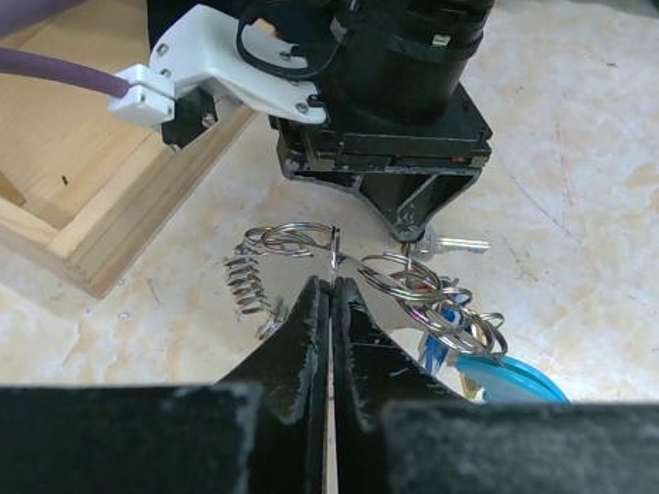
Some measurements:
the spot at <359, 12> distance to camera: 21.4 cm.
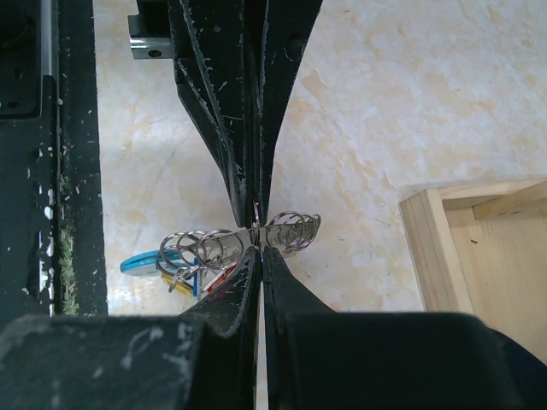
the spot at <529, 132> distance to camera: 45.7 cm.
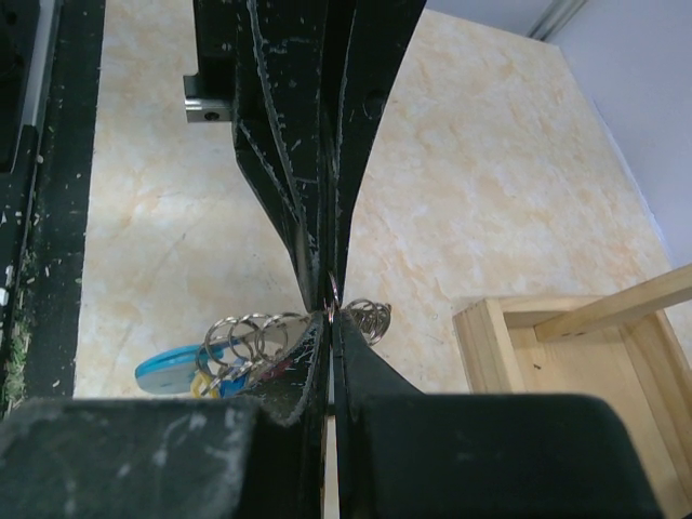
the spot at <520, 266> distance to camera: 47.2 cm.
